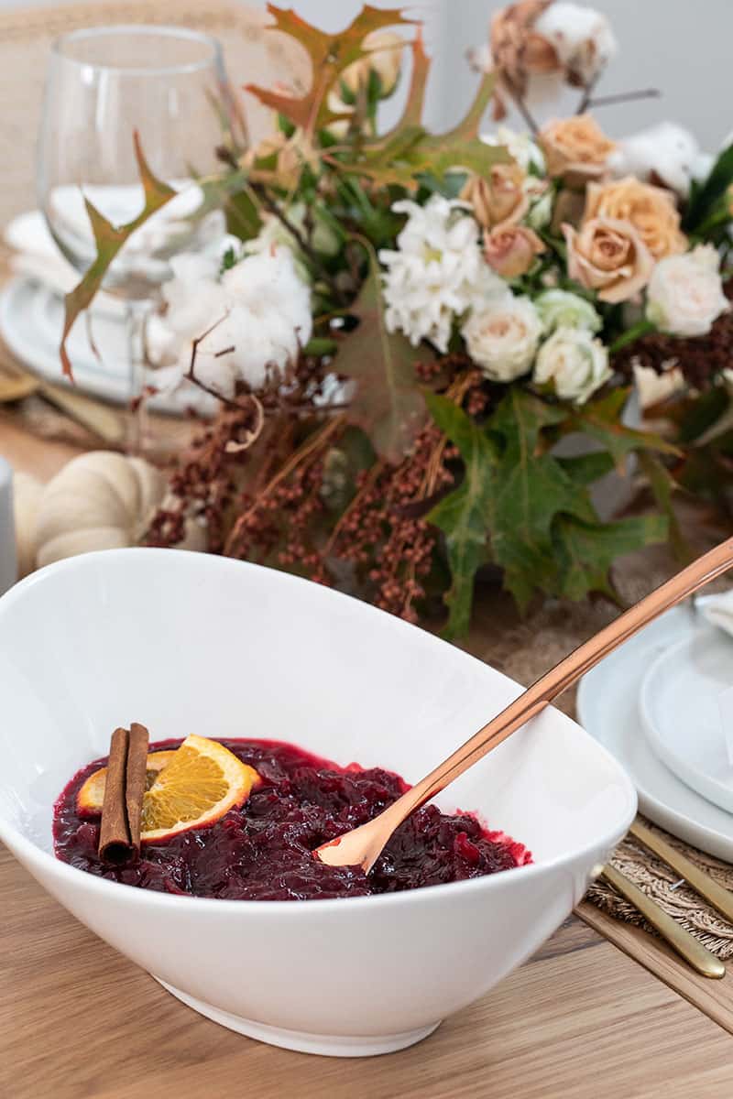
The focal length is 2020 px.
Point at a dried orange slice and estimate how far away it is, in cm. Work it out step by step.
Position in the image: (194, 789)
Opposite edges: (141, 830), (236, 757)
Apparent size = sqrt((236 - 141)^2 + (830 - 757)^2) = 120 px
Physical size ≈ 5.1 cm
Distance from the camera = focal length * physical size / apparent size = 2020 * 5.1 / 120 = 85.8 cm
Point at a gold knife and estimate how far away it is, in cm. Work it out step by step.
Position in the image: (666, 925)
Opposite edges: (604, 867), (723, 976)
Apparent size = sqrt((723 - 604)^2 + (976 - 867)^2) = 161 px
Physical size ≈ 7.0 cm
Distance from the camera = focal length * physical size / apparent size = 2020 * 7.0 / 161 = 87.8 cm
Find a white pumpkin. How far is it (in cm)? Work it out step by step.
Position in the image: (95, 505)
Opposite edges: (34, 539), (159, 471)
Apparent size = sqrt((159 - 34)^2 + (539 - 471)^2) = 142 px
Physical size ≈ 8.4 cm
Distance from the camera = focal length * physical size / apparent size = 2020 * 8.4 / 142 = 119.5 cm
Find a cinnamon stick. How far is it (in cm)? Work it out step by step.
Position in the image: (123, 795)
Opposite edges: (115, 862), (133, 722)
Apparent size = sqrt((133 - 115)^2 + (862 - 722)^2) = 141 px
Physical size ≈ 5.9 cm
Distance from the camera = focal length * physical size / apparent size = 2020 * 5.9 / 141 = 84.5 cm
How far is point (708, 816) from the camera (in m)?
0.94
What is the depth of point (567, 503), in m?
1.11
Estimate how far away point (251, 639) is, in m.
0.95
